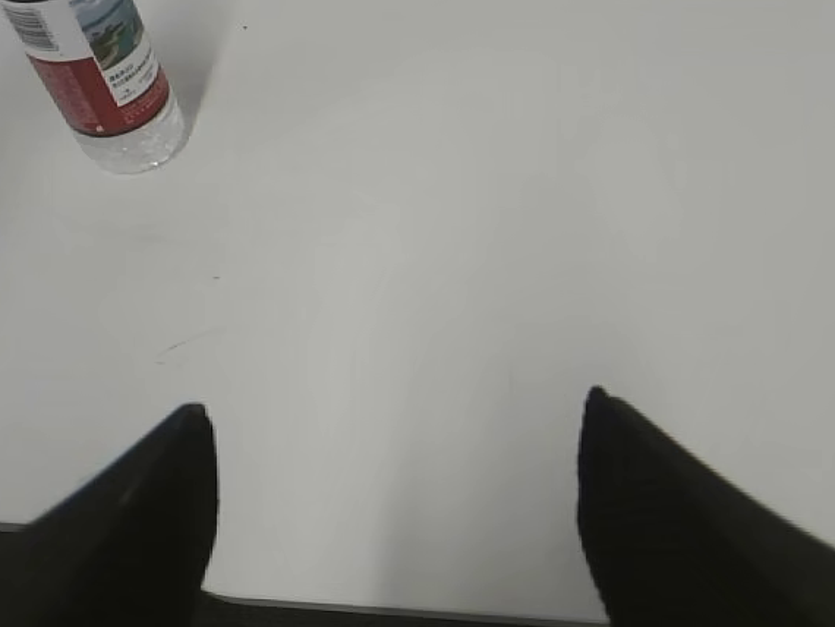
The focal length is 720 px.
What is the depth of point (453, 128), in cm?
46.2
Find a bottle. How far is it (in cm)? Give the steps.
Pixel: (75, 22)
Opposite edges: (44, 84), (142, 26)
Apparent span = √((142 − 44)² + (84 − 26)²) = 114 px
Real span ≈ 6.1 cm
Distance = focal length × real span / apparent span = 720 × 6.1 / 114 = 38.5 cm
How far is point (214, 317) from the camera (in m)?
0.391
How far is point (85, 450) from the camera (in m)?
0.352
